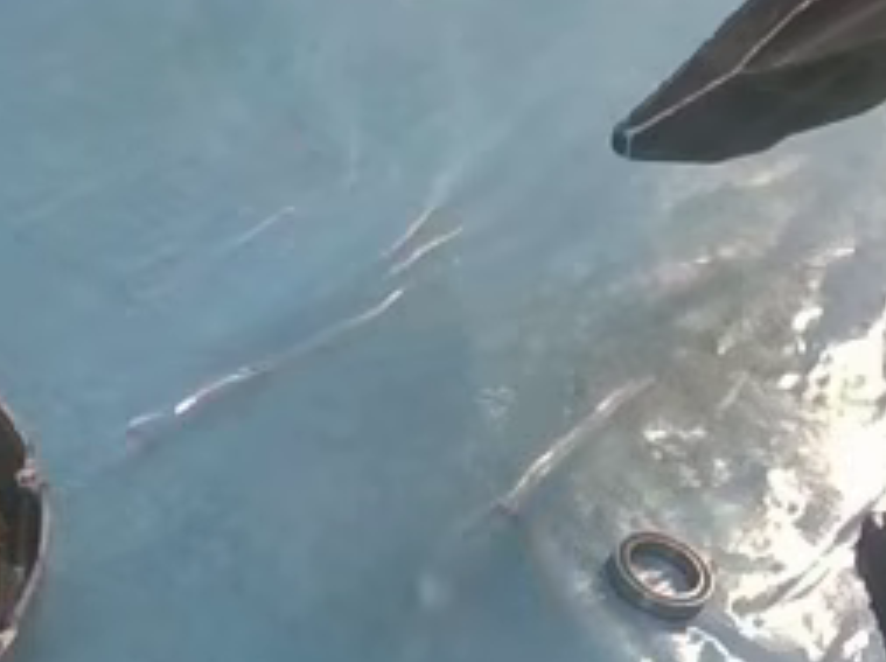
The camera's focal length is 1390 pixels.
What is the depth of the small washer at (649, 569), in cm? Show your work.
True span ≈ 2.0 cm
Edge pixels: (616, 547), (703, 605)
Apparent span = √((703 − 616)² + (605 − 547)²) = 105 px
Distance from the camera = focal length × true span ÷ apparent span = 1390 × 2.0 ÷ 105 = 26.5 cm
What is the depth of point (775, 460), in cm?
30.7
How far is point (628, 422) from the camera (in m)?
0.31
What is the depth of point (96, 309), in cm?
31.1
